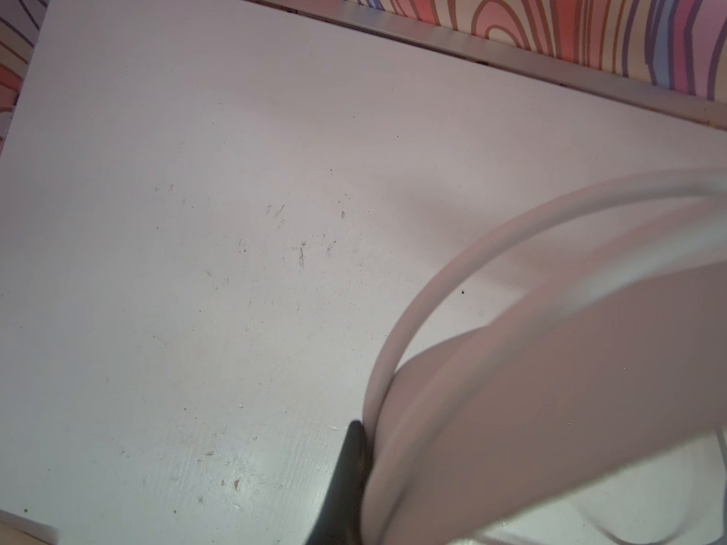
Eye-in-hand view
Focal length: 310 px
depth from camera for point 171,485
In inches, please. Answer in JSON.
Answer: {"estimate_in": 11.0}
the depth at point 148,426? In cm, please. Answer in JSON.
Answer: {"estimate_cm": 28.3}
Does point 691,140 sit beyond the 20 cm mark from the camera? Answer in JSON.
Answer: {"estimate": true}
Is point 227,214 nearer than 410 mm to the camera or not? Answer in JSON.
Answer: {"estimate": true}
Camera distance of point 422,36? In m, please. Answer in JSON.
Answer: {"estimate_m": 0.302}
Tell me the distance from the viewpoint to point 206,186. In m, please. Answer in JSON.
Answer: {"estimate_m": 0.290}
